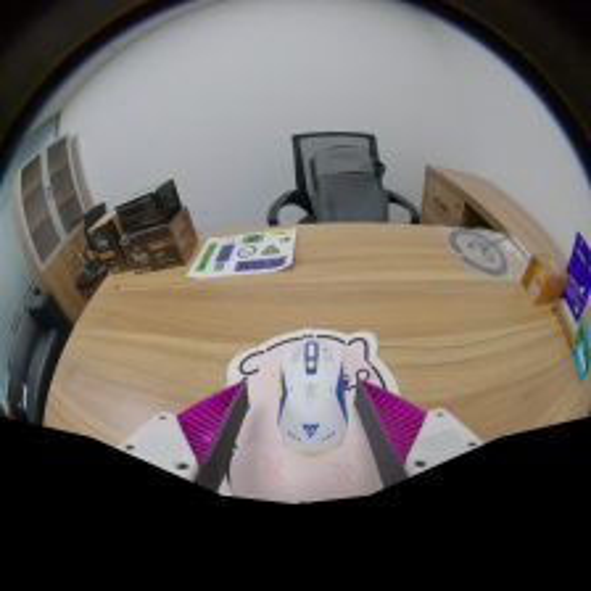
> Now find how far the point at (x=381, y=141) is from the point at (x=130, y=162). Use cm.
Estimated: 189.7 cm.
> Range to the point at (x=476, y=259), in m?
Looks like 0.349 m.
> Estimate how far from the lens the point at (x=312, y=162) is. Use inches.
The camera is 35.6 in from the point at (x=312, y=162).
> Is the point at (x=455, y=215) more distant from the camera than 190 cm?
no
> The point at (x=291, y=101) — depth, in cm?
Approximately 102.0 cm.
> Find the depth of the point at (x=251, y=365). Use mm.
About 259 mm.
